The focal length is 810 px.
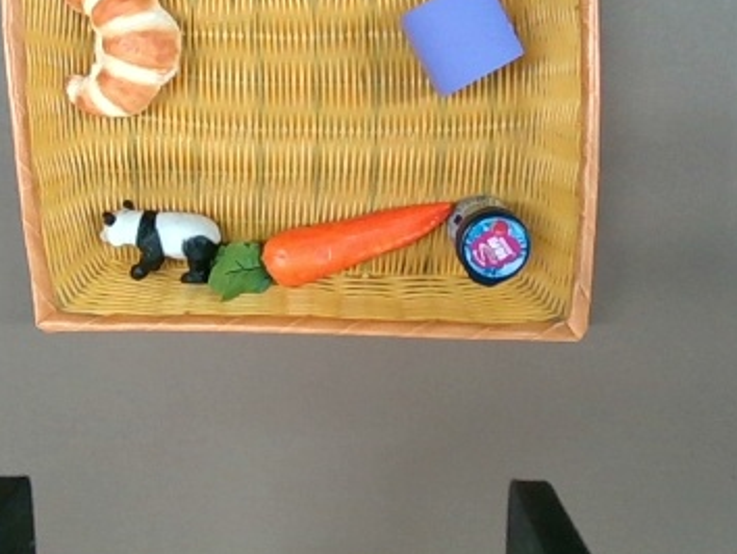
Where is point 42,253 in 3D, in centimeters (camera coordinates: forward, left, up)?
(57.0, 23.6, 1.7)

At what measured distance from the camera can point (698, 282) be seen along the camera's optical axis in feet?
2.074

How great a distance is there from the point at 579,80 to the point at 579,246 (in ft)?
0.368

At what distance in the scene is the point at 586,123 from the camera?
0.537m

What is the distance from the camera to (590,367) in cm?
64.9

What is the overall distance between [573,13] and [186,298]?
1.107ft

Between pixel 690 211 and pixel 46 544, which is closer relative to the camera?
pixel 690 211

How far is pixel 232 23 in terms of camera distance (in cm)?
57.7

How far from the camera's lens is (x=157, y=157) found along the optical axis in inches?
23.58

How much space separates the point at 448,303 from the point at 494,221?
0.093 m

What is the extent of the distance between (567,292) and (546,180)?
0.081 metres

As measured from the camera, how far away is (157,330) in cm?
63.5

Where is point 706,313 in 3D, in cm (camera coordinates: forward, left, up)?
(63.8, -25.9, -2.7)

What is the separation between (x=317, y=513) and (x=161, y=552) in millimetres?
139

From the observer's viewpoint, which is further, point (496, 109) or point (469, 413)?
point (469, 413)

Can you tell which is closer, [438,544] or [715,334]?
[715,334]

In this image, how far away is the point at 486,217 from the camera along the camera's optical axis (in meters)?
0.529

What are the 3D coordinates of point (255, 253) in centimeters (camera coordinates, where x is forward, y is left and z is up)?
(59.6, 8.5, 1.8)

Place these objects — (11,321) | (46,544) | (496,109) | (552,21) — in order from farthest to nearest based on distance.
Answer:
(46,544) → (11,321) → (496,109) → (552,21)

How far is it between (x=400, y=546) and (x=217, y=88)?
0.402 metres

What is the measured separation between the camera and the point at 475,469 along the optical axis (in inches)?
26.41

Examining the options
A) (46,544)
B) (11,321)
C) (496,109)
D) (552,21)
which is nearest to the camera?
(552,21)

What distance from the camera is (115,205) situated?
60.8cm
